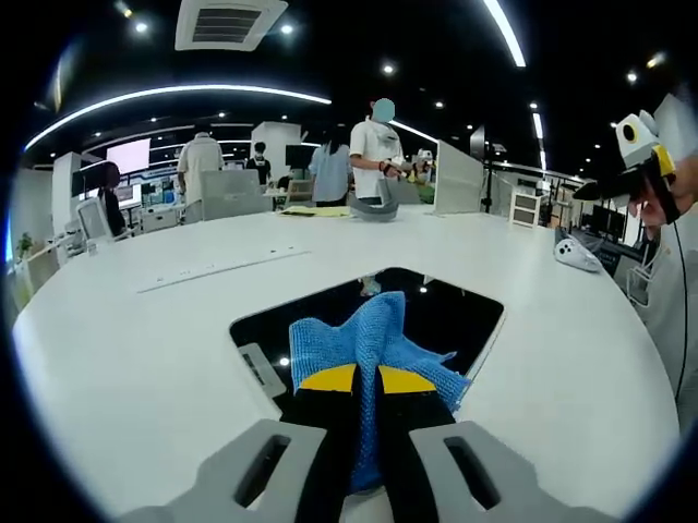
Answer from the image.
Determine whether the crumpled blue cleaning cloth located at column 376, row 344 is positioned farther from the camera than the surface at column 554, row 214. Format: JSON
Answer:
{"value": false}
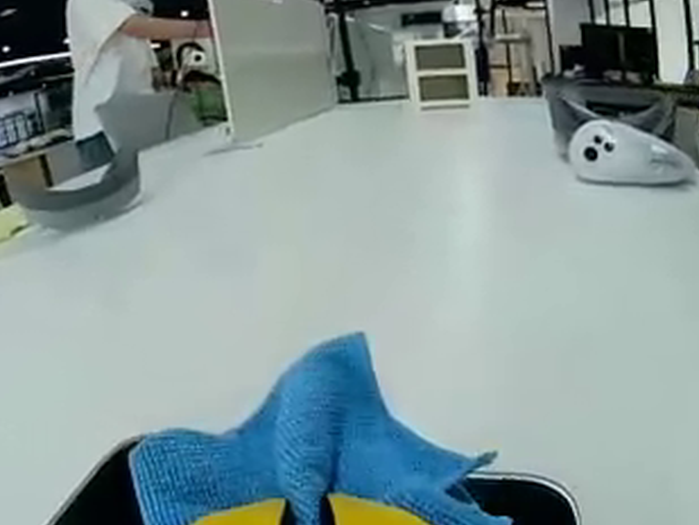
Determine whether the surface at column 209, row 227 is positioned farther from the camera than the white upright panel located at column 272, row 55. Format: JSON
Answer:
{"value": false}
